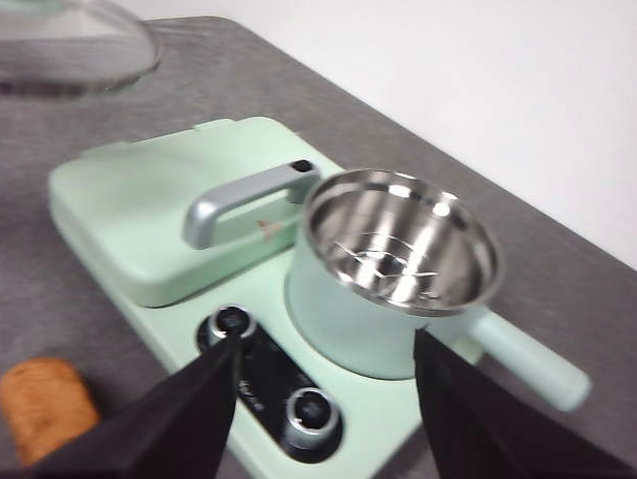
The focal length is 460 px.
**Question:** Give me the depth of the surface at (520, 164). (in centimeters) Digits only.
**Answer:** 70.3

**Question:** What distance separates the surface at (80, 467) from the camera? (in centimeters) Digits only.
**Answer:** 6.9

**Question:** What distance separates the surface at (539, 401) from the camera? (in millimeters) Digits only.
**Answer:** 442

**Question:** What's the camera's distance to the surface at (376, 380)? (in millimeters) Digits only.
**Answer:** 355

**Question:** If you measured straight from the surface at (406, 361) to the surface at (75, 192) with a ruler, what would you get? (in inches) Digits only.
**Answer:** 11.7

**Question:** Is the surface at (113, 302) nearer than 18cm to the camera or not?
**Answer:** nope

